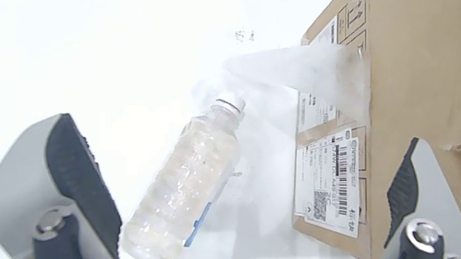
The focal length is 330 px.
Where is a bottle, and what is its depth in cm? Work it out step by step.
Position in the image: (194, 173)
Edges: (164, 164), (218, 195)
Size in pixels = sqrt((218 - 164)**2 + (195 - 164)**2) = 62 px
Physical size ~ 6.3 cm
Depth = focal length * physical size / size in pixels = 330 * 6.3 / 62 = 33.5 cm
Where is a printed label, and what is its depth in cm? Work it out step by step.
Position in the image: (327, 166)
Edges: (327, 136), (327, 228)
Size in pixels = 228 - 136 = 92 px
Physical size ~ 8.0 cm
Depth = focal length * physical size / size in pixels = 330 * 8.0 / 92 = 28.7 cm
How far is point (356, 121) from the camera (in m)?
0.239
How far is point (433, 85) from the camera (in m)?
0.143
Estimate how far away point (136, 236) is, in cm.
30.6
